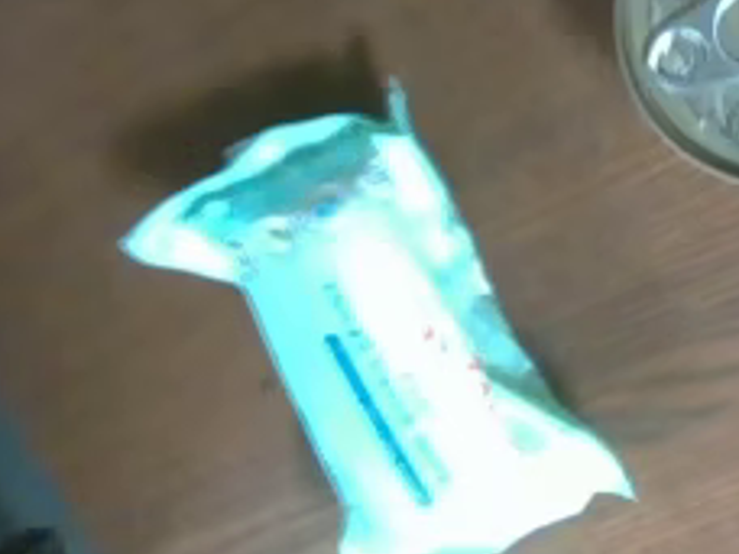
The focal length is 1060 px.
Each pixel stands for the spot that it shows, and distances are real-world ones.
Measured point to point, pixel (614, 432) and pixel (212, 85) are 15 cm apart.
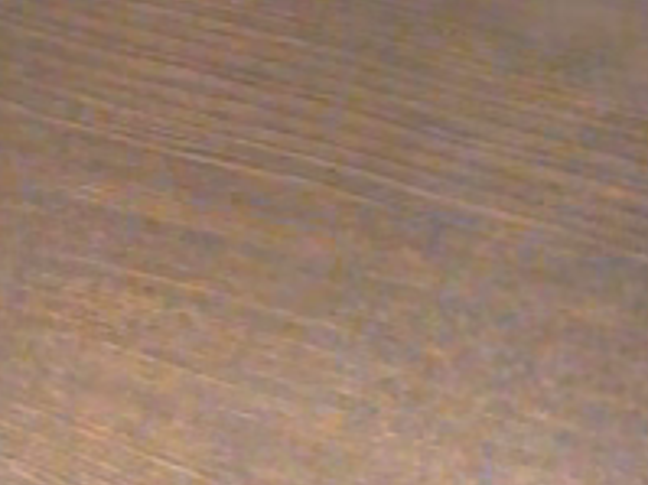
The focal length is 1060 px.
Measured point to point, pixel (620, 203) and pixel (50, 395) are 21 cm apart.
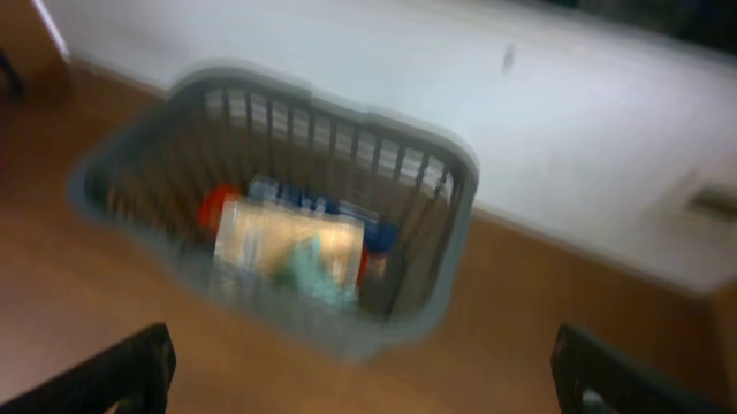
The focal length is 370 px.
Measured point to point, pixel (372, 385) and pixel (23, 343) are 52 cm apart.
